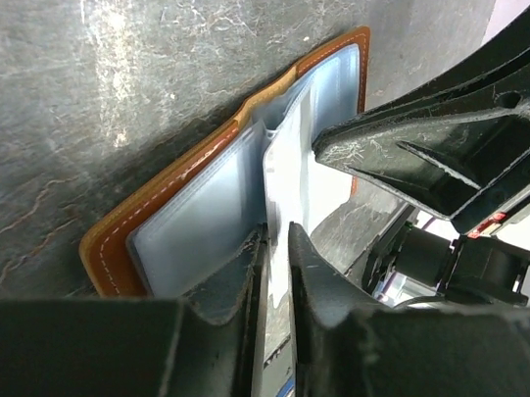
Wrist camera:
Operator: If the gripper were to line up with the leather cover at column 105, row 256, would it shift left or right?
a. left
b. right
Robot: a
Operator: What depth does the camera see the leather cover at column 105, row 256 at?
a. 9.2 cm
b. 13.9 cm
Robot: a
